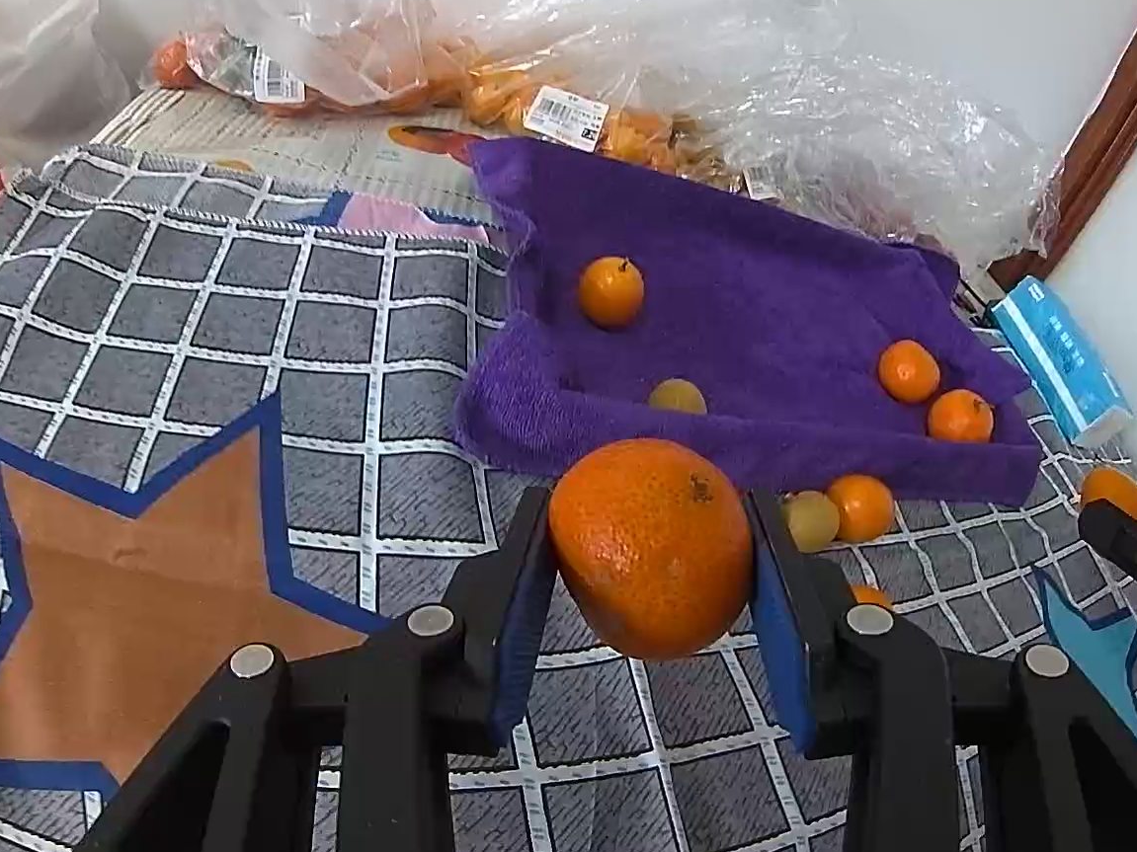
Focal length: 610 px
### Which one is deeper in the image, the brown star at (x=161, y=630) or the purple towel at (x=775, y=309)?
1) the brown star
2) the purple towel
2

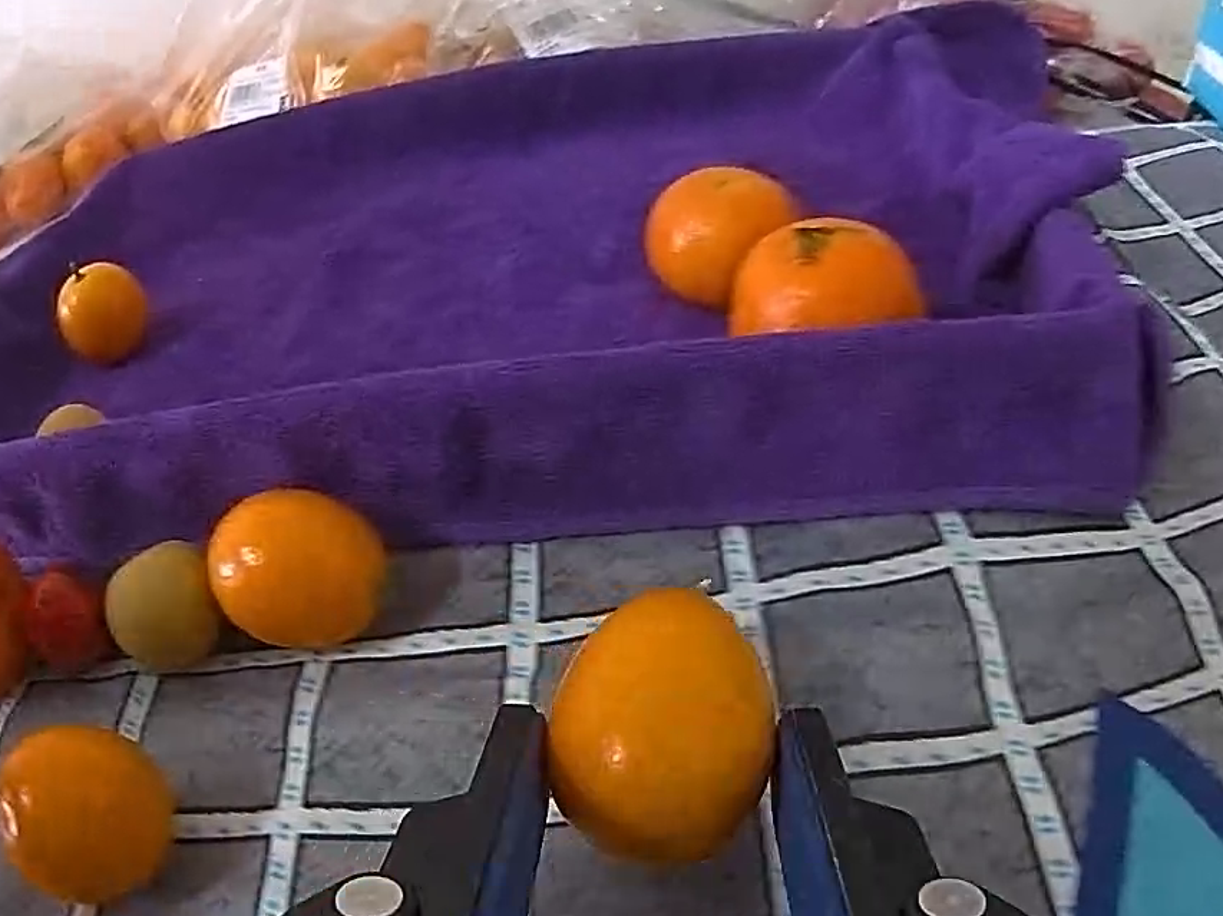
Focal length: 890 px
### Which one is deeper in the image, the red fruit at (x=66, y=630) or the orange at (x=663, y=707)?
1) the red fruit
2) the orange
1

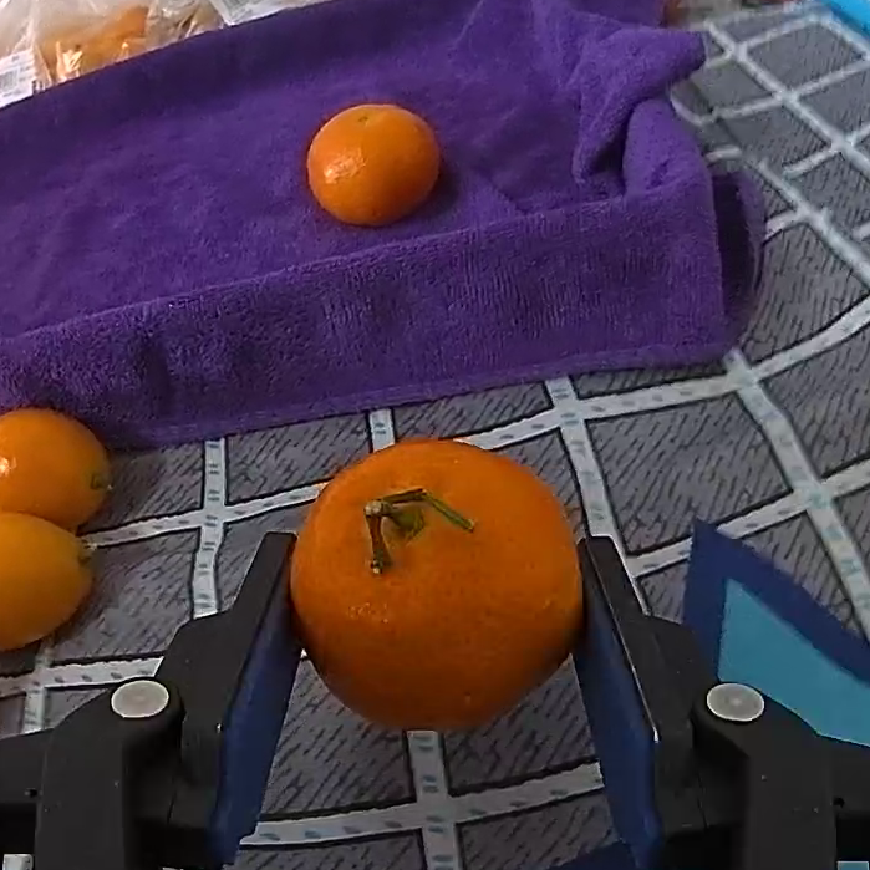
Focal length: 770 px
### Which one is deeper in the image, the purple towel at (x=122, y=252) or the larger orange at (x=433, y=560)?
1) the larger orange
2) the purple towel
2

